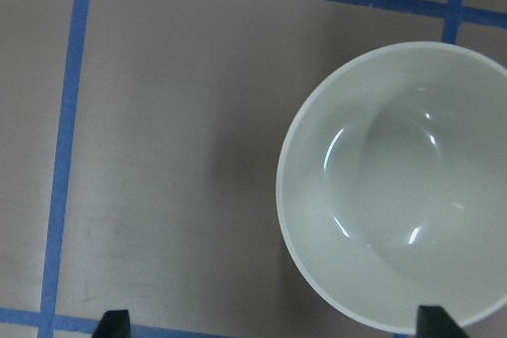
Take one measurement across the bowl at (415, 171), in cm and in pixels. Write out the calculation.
True span ~ 14.8 cm
Edges: (414, 42), (414, 318)
Span in the image = 318 - 42 = 276 px
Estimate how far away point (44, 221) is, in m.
0.306
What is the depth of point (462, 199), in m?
0.295
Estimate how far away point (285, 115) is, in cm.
30.4
